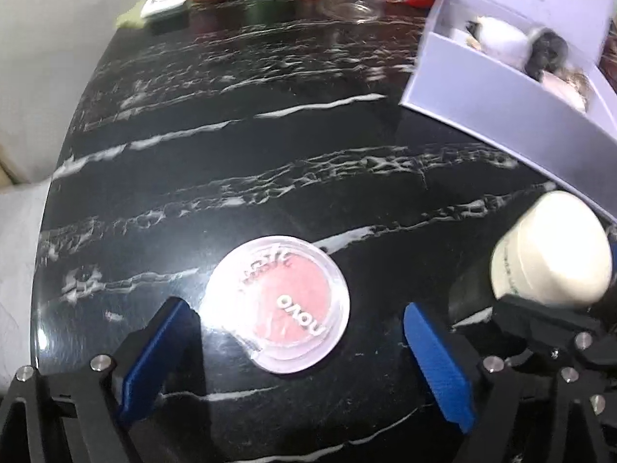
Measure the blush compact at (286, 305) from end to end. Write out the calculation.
True size ≈ 5.6 cm
Endpoints: (223, 258), (337, 343)
Size in the image = √((337 − 223)² + (343 − 258)²) = 142 px
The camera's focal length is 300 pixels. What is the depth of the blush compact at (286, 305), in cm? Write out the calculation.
Distance from the camera = focal length × true size / size in the image = 300 × 5.6 / 142 = 11.8 cm
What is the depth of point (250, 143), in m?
0.157
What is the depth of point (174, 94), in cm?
18.4
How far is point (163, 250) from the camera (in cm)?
12.4
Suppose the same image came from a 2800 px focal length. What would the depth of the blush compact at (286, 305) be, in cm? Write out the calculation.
Distance from the camera = focal length × true size / size in the image = 2800 × 5.6 / 142 = 110.4 cm
